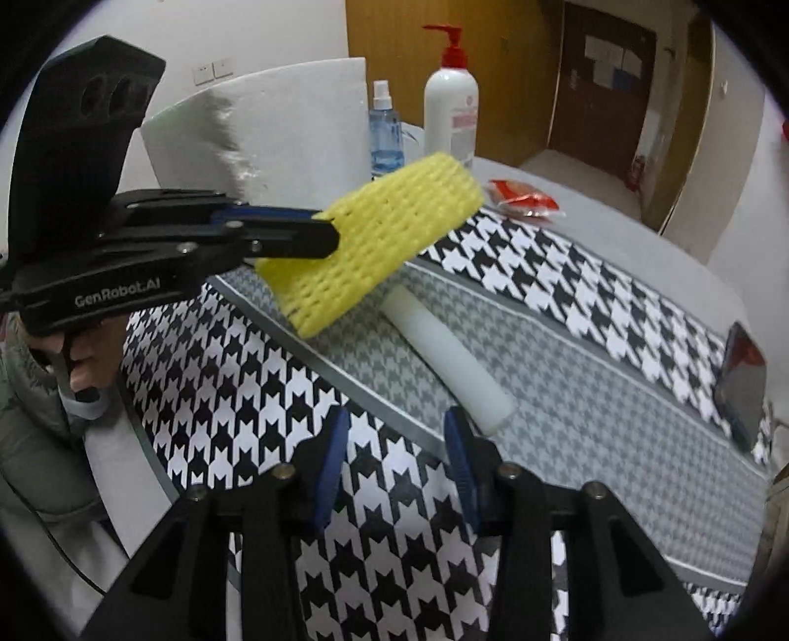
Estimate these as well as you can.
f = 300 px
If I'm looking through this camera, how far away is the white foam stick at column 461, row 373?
15.5 centimetres
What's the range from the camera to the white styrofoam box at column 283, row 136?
17.8 centimetres
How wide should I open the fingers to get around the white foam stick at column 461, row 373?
2.1 centimetres
